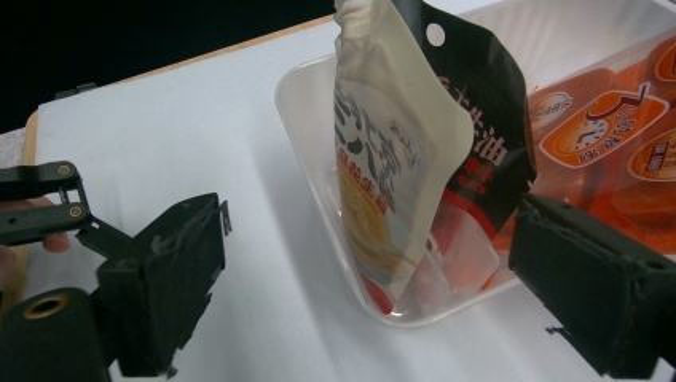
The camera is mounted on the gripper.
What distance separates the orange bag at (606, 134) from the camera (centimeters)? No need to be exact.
around 17 cm

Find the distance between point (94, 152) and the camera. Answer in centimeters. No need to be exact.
around 30 cm

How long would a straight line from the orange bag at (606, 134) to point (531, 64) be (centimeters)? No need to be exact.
around 12 cm

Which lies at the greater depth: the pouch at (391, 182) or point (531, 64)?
point (531, 64)

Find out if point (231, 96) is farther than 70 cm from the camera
nope

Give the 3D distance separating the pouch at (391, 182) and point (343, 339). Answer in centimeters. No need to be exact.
around 13 cm

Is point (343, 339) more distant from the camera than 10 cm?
yep

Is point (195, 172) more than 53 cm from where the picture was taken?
nope

